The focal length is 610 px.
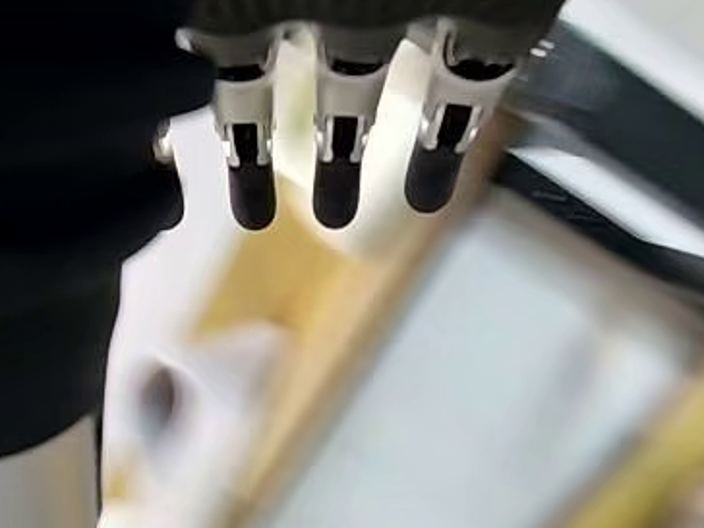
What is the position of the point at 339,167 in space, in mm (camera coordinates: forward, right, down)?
(175, -4, -27)

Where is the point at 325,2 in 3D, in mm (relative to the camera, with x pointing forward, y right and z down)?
(72, -3, -29)

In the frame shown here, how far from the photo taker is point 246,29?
0.251 ft

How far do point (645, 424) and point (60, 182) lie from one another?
507mm

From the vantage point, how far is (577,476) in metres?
0.490

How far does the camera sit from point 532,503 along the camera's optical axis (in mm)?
496

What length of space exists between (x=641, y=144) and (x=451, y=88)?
8.7cm

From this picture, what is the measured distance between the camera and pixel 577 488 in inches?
19.28

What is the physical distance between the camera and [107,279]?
5.7 cm

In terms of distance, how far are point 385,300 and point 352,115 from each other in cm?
9.7

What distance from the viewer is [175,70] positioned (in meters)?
0.057

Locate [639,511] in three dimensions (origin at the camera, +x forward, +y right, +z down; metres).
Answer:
(0.478, 0.205, 0.182)

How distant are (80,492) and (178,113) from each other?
1.77 inches

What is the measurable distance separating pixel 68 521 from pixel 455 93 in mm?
118

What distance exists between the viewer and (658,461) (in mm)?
479

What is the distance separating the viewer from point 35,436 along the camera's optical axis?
0.056 m

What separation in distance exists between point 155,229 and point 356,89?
94 mm

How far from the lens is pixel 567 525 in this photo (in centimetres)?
49.1
